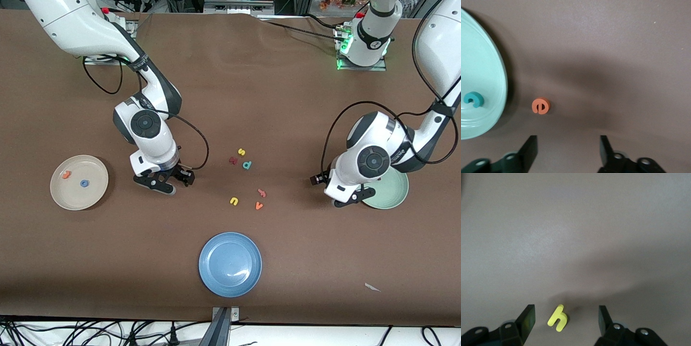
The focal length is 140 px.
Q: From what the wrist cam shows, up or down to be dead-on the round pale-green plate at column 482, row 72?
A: up
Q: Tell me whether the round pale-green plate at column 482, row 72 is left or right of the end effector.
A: left
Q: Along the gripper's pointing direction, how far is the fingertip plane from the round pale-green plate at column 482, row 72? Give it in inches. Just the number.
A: 1.6
